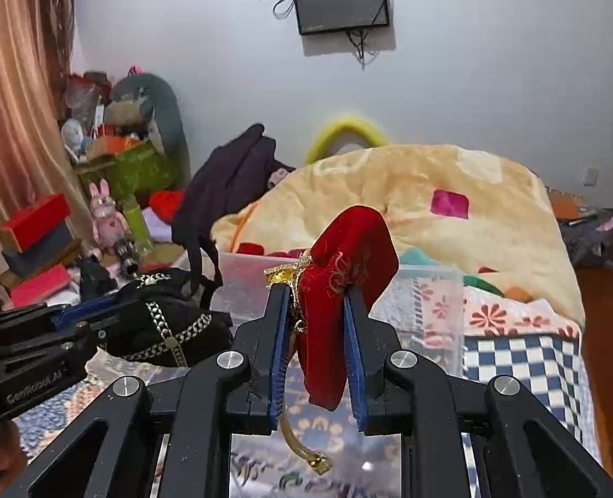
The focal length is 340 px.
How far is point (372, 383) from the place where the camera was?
0.247 ft

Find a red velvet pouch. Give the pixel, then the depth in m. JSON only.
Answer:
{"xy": [326, 325], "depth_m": 0.108}

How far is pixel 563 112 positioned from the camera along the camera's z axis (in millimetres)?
1133

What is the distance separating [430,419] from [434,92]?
1.522 metres

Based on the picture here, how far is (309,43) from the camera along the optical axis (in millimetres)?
1316

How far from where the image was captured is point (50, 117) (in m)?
1.378

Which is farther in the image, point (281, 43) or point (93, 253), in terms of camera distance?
point (281, 43)

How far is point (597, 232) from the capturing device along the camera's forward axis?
99.3 centimetres

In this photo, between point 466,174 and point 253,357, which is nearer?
point 253,357

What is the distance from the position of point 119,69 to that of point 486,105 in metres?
2.011

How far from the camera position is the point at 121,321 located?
0.179 metres

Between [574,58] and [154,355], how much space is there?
174.7cm

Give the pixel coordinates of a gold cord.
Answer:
(304,447)

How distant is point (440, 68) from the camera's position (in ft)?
4.020

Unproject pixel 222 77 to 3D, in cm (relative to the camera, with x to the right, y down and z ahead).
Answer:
(-42.6, -85.1, 150.9)

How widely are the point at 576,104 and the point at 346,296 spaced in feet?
5.587

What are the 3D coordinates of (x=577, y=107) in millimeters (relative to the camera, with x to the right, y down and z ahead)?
(1258, -614, 1091)

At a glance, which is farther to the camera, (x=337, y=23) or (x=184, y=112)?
(x=184, y=112)

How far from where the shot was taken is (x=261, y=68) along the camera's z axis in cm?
143.9
